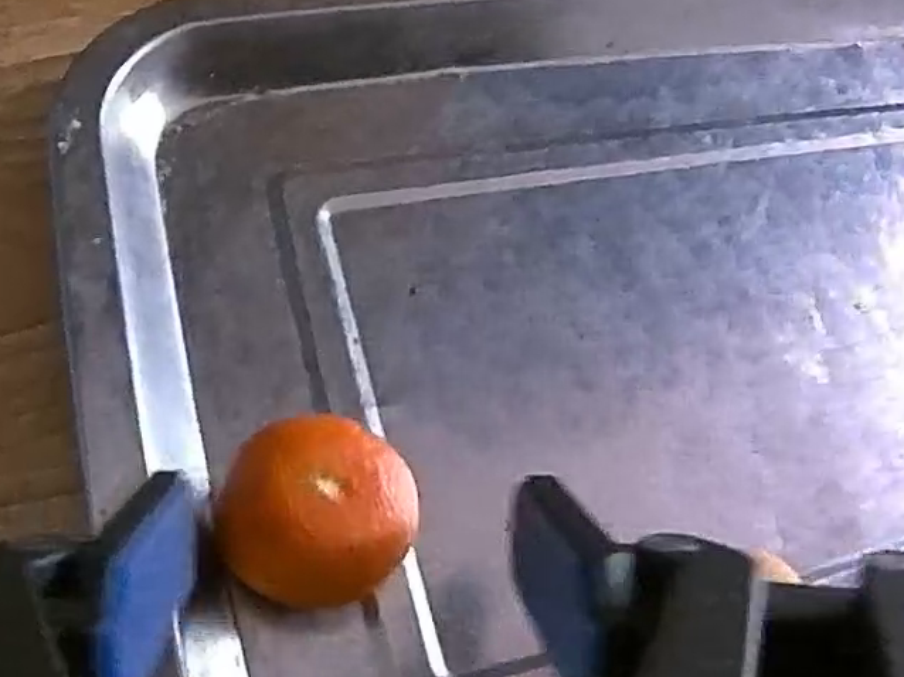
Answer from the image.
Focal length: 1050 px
If the camera panned right, would the steel tray near [116, 142]'s distance from the centre of the view grow? Format: JSON
=> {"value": "yes"}
Suppose a toy car drives from the steel tray near [116, 142] straight to the photo's right side. Does it have to cross the middle of the photo? Format: JSON
=> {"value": "yes"}
